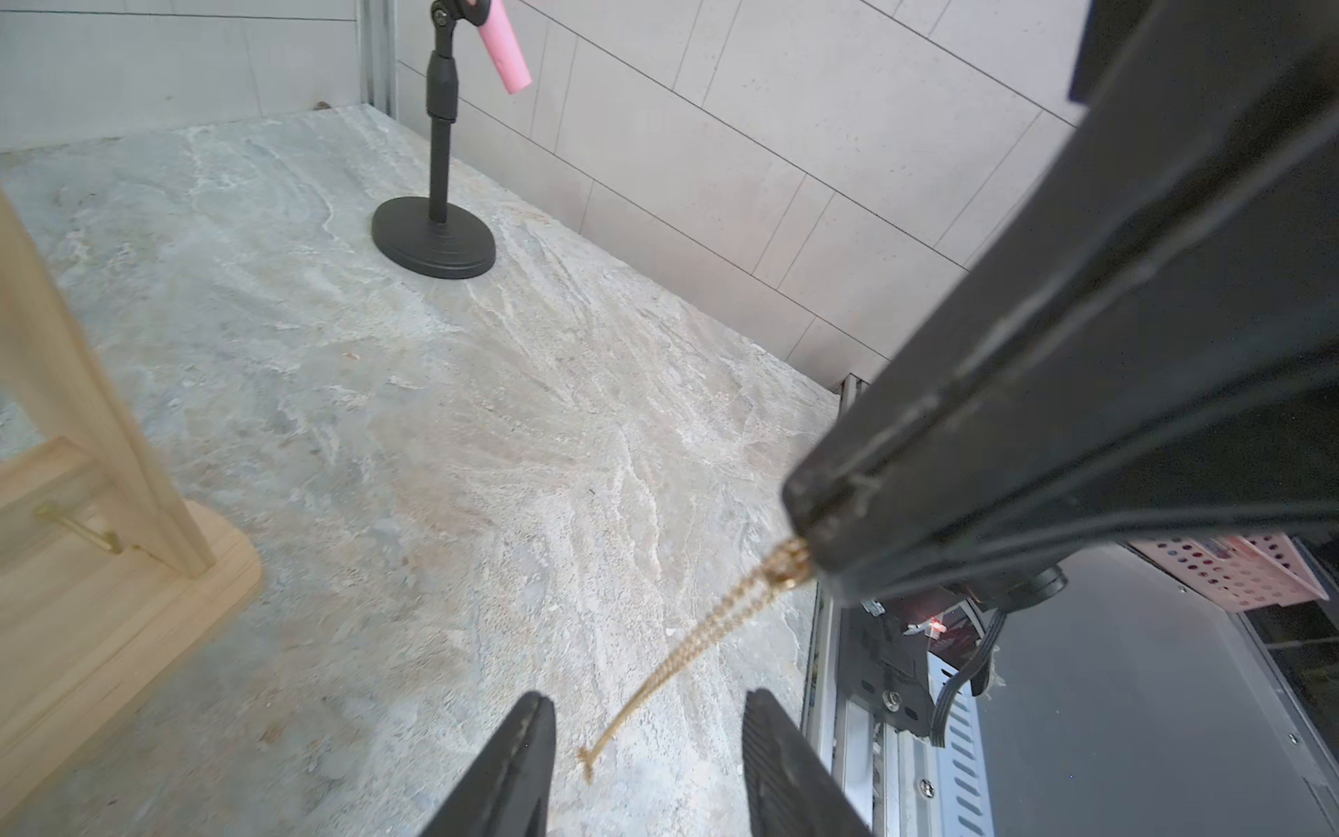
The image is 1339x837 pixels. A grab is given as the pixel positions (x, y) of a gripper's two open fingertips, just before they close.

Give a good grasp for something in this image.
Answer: [[649, 651], [682, 700]]

